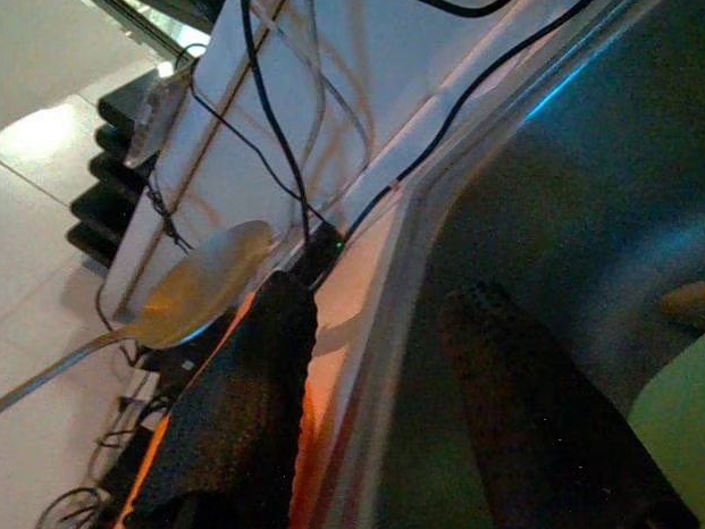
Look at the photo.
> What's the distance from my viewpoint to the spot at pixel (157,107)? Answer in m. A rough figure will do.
approximately 0.44m
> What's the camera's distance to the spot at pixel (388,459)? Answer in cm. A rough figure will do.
approximately 21cm
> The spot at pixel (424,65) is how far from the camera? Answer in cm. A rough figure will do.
approximately 40cm
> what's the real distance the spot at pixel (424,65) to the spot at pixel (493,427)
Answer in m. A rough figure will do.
approximately 0.39m
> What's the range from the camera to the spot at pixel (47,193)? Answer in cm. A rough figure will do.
approximately 85cm
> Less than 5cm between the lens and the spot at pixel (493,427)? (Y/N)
N
